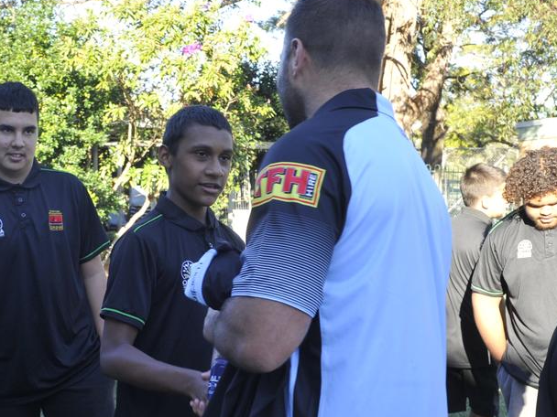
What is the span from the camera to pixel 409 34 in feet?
57.7

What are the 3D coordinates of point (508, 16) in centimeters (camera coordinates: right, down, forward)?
(386, -327, 1534)

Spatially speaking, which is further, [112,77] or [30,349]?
[112,77]

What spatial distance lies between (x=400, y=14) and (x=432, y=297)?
16.0 meters

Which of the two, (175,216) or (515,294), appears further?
(515,294)

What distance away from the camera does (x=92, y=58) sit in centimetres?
1187

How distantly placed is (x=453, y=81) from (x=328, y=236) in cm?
2968

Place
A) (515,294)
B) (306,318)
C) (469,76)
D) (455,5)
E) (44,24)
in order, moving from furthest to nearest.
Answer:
(469,76) > (455,5) > (44,24) > (515,294) > (306,318)

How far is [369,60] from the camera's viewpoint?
2027mm

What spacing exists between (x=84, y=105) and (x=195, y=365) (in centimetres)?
952

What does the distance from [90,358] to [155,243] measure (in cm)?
100

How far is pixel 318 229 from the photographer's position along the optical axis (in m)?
1.77

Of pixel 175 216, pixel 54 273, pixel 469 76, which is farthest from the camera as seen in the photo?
pixel 469 76

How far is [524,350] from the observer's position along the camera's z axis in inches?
181

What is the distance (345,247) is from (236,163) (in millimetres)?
12173

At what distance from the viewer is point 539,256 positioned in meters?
4.55

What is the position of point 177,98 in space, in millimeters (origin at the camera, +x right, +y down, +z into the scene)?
(-1526, -1664, 13029)

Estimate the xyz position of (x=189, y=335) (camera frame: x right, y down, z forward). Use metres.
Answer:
(-0.32, 0.46, 3.12)

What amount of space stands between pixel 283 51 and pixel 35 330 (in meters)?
2.09

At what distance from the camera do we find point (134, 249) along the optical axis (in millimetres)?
3001

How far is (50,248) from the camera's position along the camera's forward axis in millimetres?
3783

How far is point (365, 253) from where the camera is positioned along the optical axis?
5.93 feet

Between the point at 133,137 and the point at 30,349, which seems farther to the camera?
the point at 133,137
